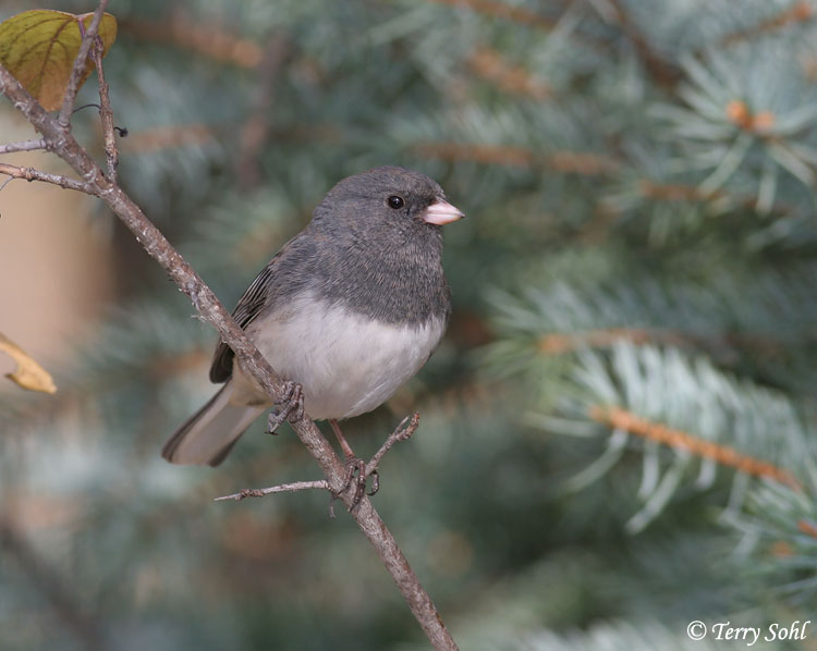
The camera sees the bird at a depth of 44 cm.
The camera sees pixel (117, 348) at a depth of 52 cm.
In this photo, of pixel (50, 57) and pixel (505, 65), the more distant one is pixel (505, 65).
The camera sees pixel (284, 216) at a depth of 53 cm.
